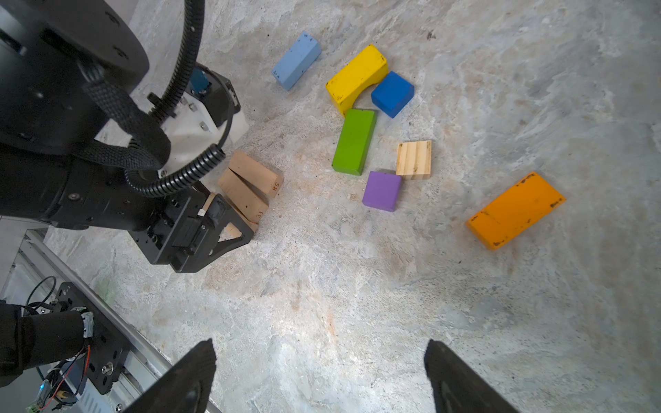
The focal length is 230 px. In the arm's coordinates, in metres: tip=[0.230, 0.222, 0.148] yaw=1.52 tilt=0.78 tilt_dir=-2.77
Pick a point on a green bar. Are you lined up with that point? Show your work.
Green bar: pixel (354, 141)
Where the gripper would land, going straight down: (371, 313)
Error right in the picture ≈ -0.004 m
Error up in the picture ≈ 0.157 m
Picture right, in the arm's axes = (cos(yaw), sin(yaw)) = (cos(1.52), sin(1.52)) = (0.051, 0.999)
Picture up, in the arm's axes = (-sin(yaw), cos(yaw)) = (-0.999, 0.051)
Move = error right × picture right + error up × picture up = -0.004 × (0.051, 0.999) + 0.157 × (-0.999, 0.051) = (-0.157, 0.004) m
Goal = tip + move = (0.230, 0.222) + (-0.157, 0.004) = (0.073, 0.226) m
Distance to move = √((-0.157)² + 0.004²) = 0.157 m
Lined up (within 0.02 m)? 0.157 ≥ 0.02, so no
